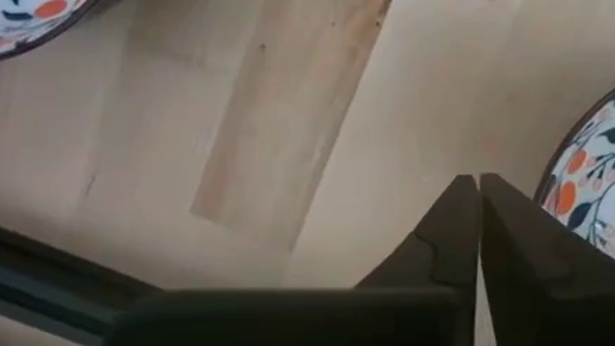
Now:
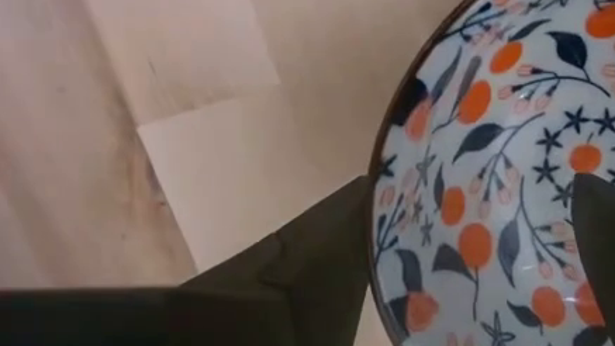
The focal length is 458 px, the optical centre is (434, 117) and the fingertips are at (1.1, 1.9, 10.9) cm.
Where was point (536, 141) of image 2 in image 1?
out of view
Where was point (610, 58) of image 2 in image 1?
out of view
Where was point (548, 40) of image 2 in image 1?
out of view
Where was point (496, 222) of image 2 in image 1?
[581, 195]
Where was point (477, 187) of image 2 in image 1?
[591, 163]
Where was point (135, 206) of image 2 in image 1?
[358, 13]
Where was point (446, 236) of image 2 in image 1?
[563, 177]
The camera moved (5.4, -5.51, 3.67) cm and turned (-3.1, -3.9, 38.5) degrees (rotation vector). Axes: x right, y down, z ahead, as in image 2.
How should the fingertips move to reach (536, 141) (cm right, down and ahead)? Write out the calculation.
Same point in image 1: out of view, so can't triangulate
Depth ≈ 13.3 cm
Right of the camera = (x - centre x) × depth / focal length = (536 - 434) × 13.3 / 458 = 3.0 cm
Down from the camera = (y - centre y) × depth / focal length = (141 - 117) × 13.3 / 458 = 0.7 cm
From the fingertips = (right, down, depth) - fingertips = (3.0, 0.7, 13.3) - (1.1, 1.9, 10.9) = (1.9, -1.2, 2.4) cm
Between the fingers? no
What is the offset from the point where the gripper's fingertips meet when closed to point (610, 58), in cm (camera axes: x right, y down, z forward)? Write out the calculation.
Same point in image 1: out of view, so can't triangulate
Depth ≈ 12.4 cm
Right of the camera = (x - centre x) × depth / focal length = (610 - 434) × 12.4 / 458 = 4.8 cm
Down from the camera = (y - centre y) × depth / focal length = (58 - 117) × 12.4 / 458 = -1.6 cm
From the fingertips = (right, down, depth) - fingertips = (4.8, -1.6, 12.4) - (1.1, 1.9, 10.9) = (3.7, -3.5, 1.5) cm
Between the fingers? no
